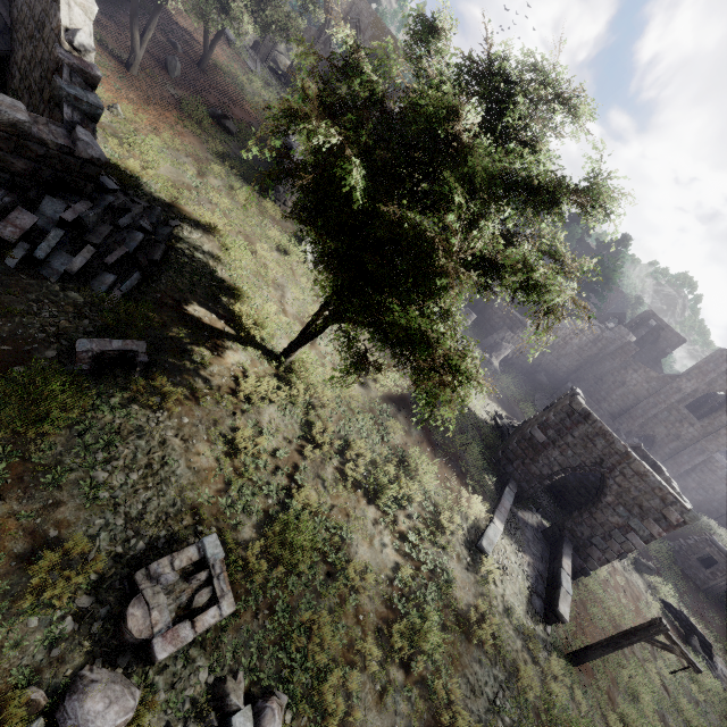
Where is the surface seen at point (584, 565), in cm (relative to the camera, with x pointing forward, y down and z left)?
(1573, 873, -956)

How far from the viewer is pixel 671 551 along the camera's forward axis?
23.9 metres

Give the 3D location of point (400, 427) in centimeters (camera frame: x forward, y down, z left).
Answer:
(1373, 242, -139)

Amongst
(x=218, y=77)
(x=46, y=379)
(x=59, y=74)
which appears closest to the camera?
(x=46, y=379)

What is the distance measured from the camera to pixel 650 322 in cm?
3725

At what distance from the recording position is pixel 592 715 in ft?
38.5

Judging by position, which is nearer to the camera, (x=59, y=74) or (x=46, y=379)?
(x=46, y=379)

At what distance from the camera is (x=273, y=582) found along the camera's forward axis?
7.57 m

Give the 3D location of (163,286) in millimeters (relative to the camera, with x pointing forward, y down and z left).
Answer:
(10461, -2207, 5770)

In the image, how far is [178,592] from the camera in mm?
6004

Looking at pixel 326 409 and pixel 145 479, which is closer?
pixel 145 479

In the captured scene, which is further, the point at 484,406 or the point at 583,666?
the point at 484,406

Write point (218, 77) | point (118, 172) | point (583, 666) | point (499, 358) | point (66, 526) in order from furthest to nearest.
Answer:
point (499, 358) → point (218, 77) → point (583, 666) → point (118, 172) → point (66, 526)

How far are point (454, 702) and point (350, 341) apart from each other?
8.76 m

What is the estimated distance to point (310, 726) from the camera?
6.52 metres

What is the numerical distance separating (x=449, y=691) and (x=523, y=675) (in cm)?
260

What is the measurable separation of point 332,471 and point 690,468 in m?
34.0

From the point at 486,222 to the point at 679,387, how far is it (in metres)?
31.8

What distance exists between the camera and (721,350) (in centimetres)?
2828

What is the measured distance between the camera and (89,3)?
928 centimetres

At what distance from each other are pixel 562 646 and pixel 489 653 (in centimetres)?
522

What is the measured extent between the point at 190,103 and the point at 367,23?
2593 cm

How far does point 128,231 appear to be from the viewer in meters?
10.2
